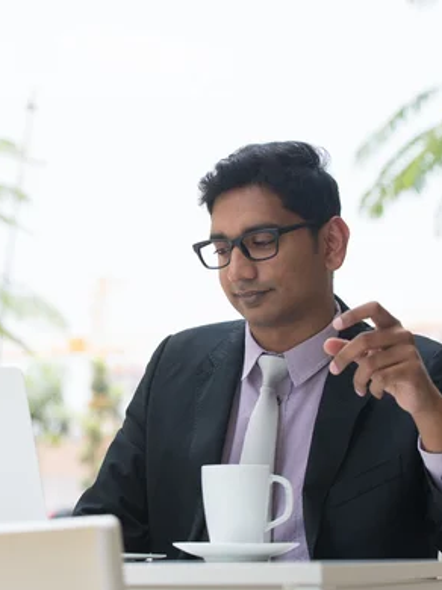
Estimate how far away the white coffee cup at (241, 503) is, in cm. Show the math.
Edge pixels: (202, 500), (294, 500)
Physical span ~ 11.0 cm
Span in pixels = 294 - 202 = 92 px
Focal length ~ 1350 px
Distance from the camera = focal length * physical span / span in pixels = 1350 * 11.0 / 92 = 161.4 cm
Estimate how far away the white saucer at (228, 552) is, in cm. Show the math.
Edge pixels: (173, 546), (298, 546)
Physical span ~ 14.3 cm
Span in pixels = 298 - 173 = 125 px
Distance from the camera = focal length * physical span / span in pixels = 1350 * 14.3 / 125 = 154.4 cm
